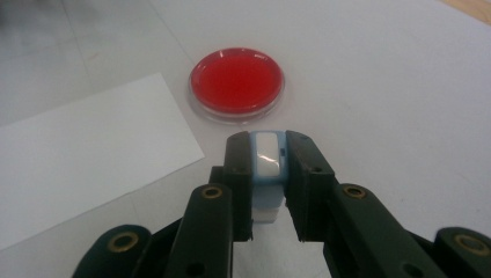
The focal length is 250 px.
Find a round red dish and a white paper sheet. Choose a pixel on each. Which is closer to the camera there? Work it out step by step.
Round red dish: at (235, 79), depth ≈ 21.0 cm
White paper sheet: at (83, 153), depth ≈ 18.6 cm
Compare the depths: 18.6 < 21.0
Answer: white paper sheet
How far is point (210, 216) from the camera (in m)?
0.060
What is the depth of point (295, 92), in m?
0.218
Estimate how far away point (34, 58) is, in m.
0.249
